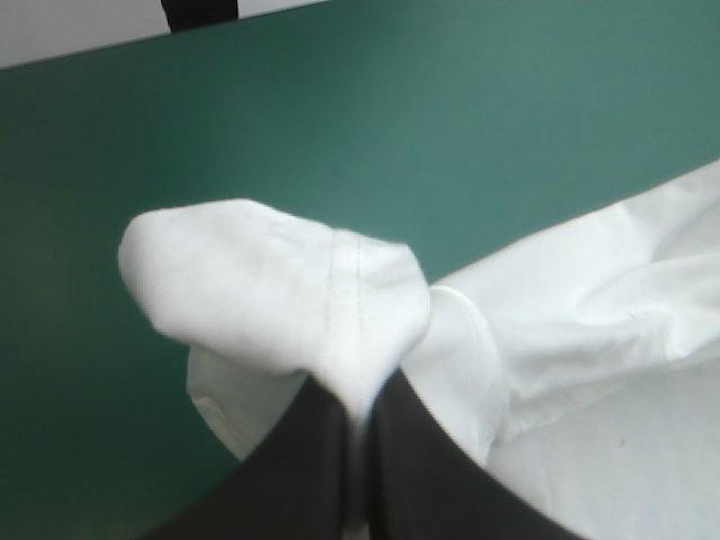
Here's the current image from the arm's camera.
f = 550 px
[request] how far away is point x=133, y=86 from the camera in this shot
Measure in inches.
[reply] 18.2 inches
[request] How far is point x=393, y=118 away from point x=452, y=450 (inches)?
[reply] 15.5 inches
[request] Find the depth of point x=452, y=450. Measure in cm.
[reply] 7.9 centimeters
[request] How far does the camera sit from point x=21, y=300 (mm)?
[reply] 388 millimeters
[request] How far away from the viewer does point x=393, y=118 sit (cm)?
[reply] 45.0 centimeters
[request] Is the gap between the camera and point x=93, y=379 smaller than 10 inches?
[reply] Nope
